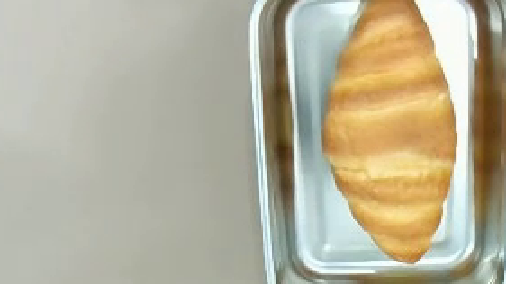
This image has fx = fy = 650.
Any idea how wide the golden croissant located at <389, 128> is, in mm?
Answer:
64 mm.
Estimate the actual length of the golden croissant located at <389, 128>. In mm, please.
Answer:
124 mm.
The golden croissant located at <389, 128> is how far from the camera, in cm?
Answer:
31.1 cm.
